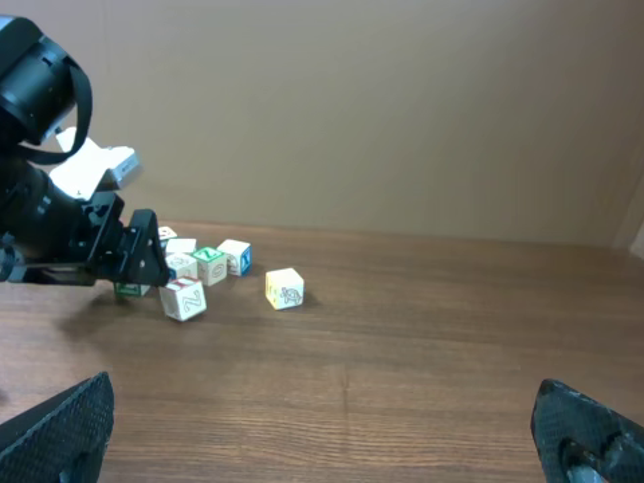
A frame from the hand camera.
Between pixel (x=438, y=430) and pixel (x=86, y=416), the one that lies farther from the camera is pixel (x=438, y=430).
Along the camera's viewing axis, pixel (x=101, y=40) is 530 millimeters out.
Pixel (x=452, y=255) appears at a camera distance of 601 millimeters.
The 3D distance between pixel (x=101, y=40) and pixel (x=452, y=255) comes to 529 millimeters.
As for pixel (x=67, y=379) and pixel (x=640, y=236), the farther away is pixel (x=640, y=236).
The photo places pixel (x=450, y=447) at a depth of 309 millimeters.
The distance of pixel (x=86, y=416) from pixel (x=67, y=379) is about 301 millimeters.
